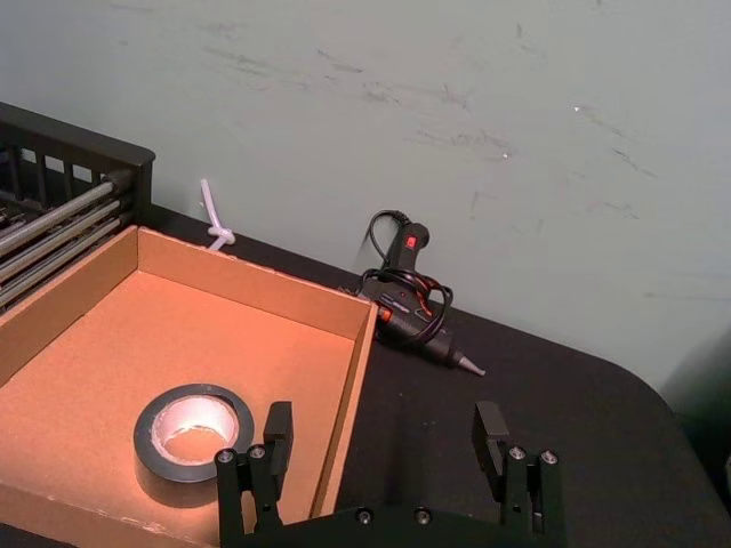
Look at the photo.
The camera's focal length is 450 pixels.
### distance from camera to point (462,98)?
The range from the camera to point (462,98) is 35.8 cm.

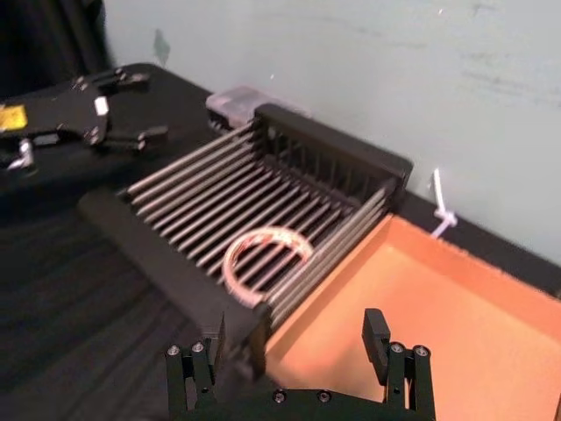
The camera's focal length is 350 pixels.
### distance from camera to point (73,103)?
The range from the camera to point (73,103) is 34.5 cm.

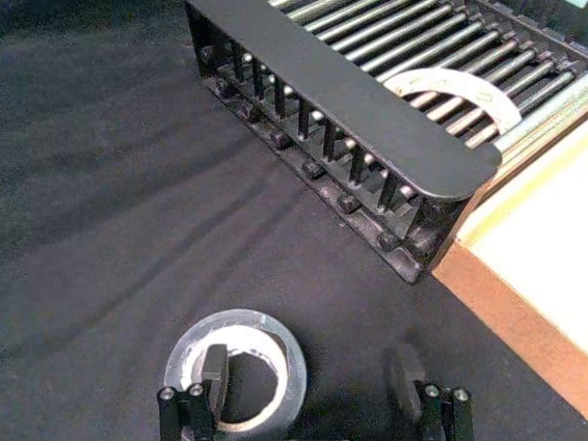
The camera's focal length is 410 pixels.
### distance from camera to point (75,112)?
The range from the camera to point (75,112) is 29.6 cm.

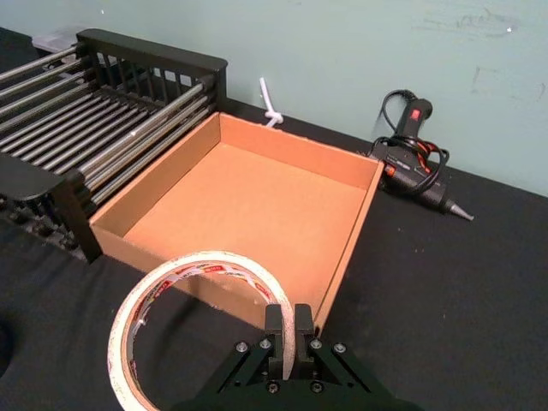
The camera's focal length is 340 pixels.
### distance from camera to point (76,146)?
The range from the camera to point (76,146) is 37.6 cm.

